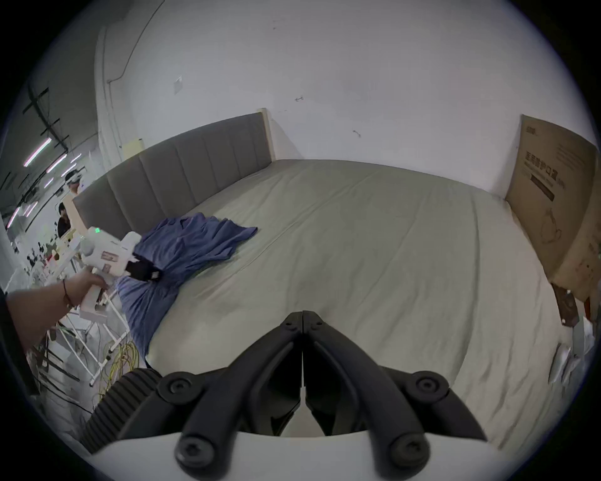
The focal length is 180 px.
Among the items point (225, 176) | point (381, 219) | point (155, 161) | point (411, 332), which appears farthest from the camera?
point (225, 176)

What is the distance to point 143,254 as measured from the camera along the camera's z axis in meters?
0.490

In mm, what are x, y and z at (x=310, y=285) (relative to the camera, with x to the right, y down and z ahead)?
(19, 87, 335)

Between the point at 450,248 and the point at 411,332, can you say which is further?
the point at 450,248

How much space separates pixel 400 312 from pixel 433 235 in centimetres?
25.8

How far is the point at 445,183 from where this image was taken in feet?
2.047

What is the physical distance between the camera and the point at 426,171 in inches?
28.92

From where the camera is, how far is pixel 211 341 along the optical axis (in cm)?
26.0

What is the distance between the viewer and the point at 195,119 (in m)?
1.248

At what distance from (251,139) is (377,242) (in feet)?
3.117

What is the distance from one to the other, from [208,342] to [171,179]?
2.301 ft

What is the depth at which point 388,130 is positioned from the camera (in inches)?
28.32

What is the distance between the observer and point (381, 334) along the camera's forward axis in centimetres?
23.8

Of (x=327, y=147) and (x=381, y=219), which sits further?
(x=327, y=147)

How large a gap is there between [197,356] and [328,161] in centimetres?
105.5

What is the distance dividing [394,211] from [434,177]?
1.583 feet

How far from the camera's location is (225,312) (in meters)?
0.308

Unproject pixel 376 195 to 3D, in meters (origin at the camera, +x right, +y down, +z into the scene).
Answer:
(0.266, -0.159, 0.575)

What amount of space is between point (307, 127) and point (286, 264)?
918mm

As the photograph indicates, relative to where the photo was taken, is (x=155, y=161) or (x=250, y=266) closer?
(x=250, y=266)

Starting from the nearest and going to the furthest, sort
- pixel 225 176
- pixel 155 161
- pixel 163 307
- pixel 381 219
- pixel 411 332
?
pixel 411 332
pixel 163 307
pixel 381 219
pixel 155 161
pixel 225 176

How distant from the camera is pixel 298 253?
0.407 m

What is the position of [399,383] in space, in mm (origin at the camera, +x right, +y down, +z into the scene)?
(37, 54, 45)
